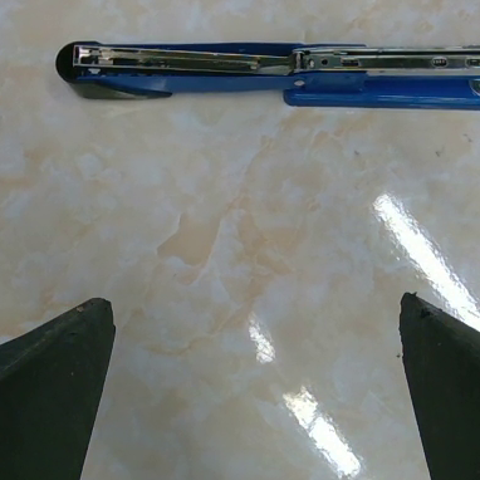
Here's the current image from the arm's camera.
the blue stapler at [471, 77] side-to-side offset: Right: 136 millimeters.
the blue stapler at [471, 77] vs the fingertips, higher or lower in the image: Higher.
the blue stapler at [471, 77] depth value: 305 millimeters.
